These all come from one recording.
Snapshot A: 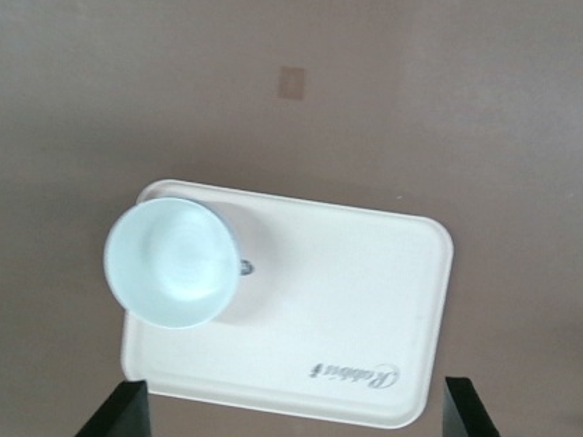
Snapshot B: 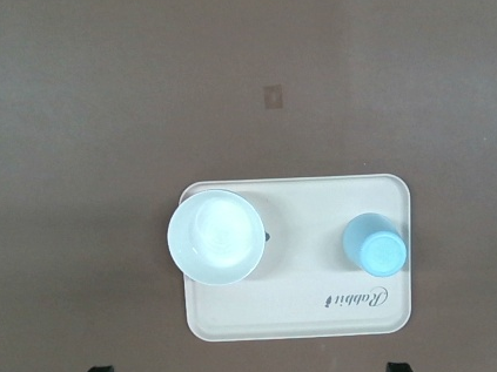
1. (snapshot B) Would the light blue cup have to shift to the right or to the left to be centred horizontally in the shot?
left
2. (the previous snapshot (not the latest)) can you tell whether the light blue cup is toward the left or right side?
left
